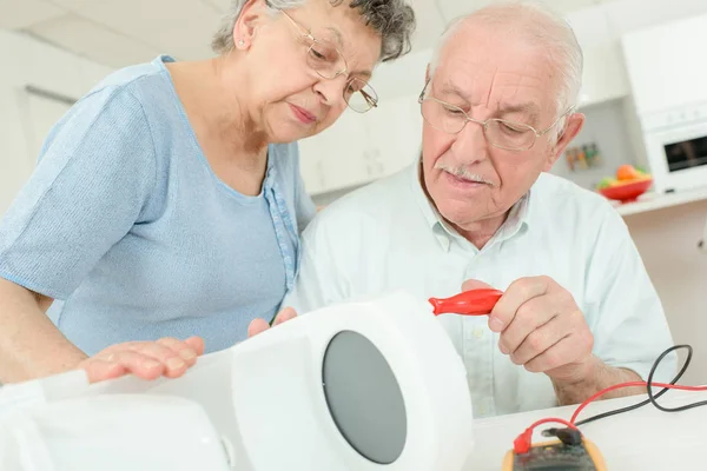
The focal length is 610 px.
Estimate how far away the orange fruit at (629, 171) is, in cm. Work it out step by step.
Opposite edges: (615, 175), (640, 173)
True size ~ 9.5 cm
Apparent size = sqrt((640 - 615)**2 + (175 - 173)**2) = 25 px
Depth = focal length * true size / apparent size = 610 * 9.5 / 25 = 231.8 cm
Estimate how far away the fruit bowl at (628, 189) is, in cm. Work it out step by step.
Opposite edges: (599, 192), (652, 182)
True size ~ 18.3 cm
Apparent size = sqrt((652 - 599)**2 + (192 - 182)**2) = 54 px
Depth = focal length * true size / apparent size = 610 * 18.3 / 54 = 206.7 cm
